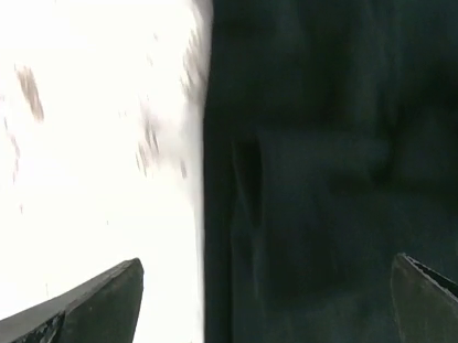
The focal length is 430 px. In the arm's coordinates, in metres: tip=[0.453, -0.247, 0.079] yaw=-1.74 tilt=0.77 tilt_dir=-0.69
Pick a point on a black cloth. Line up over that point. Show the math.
Black cloth: pixel (382, 122)
Spot straight below the gripper: (211, 227)
Offset right in the image ≈ 0.081 m
Offset up in the image ≈ 0.047 m
Image right, in the arm's axes = (cos(yaw), sin(yaw)) = (cos(-1.74), sin(-1.74)) = (-0.168, -0.986)
Image up, in the arm's axes = (-sin(yaw), cos(yaw)) = (0.986, -0.168)
Move = offset right × image right + offset up × image up = 0.081 × (-0.168, -0.986) + 0.047 × (0.986, -0.168) = (0.033, -0.088) m
New position = tip + move = (0.453, -0.247) + (0.033, -0.088) = (0.486, -0.335) m
Length of the move = √(0.033² + (-0.088)²) = 0.094 m
Lined up before the move (within 0.02 m)? 0.094 ≥ 0.02, so no
